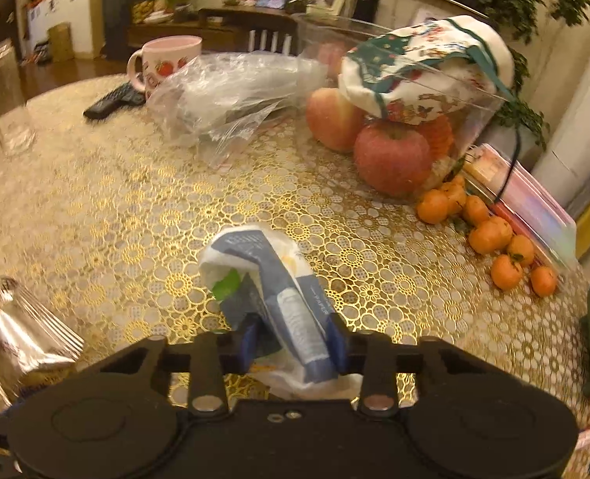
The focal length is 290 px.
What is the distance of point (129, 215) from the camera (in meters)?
0.23

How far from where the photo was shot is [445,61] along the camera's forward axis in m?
0.20

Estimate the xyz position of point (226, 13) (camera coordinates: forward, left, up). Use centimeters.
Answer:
(131.7, 40.5, 135.4)

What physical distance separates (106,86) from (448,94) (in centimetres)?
55.2

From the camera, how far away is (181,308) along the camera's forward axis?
0.18m

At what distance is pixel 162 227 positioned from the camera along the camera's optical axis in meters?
0.22

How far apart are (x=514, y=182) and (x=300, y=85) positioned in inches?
11.01

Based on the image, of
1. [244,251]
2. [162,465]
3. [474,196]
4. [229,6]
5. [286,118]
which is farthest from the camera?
[229,6]

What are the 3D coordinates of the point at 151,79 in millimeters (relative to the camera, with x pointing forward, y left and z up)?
(304, 185, 210)

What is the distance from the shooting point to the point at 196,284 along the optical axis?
19.5 centimetres

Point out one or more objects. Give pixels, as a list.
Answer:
- drinking glass (7, 105)

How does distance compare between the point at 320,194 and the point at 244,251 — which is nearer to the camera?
the point at 244,251

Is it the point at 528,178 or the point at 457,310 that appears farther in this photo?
the point at 528,178

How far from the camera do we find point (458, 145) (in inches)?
10.03

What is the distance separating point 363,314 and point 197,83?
263mm

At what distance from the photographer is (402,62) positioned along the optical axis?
215 mm

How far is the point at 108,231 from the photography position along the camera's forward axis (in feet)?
0.69

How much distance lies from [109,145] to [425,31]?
1.226 ft
